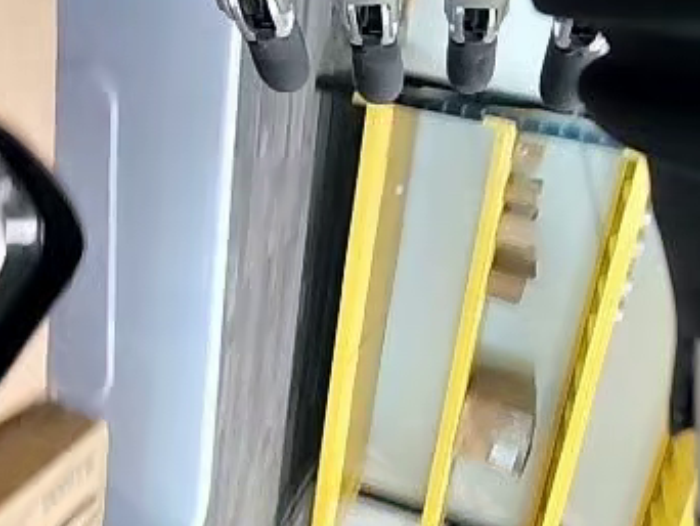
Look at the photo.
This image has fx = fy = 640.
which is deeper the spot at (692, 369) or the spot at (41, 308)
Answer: spot at (41, 308)
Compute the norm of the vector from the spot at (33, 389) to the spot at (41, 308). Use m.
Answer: 0.090
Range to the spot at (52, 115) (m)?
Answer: 0.369
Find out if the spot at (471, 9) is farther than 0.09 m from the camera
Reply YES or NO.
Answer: YES.
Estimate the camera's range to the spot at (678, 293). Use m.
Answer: 0.066
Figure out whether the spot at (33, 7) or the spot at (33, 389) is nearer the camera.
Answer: spot at (33, 7)
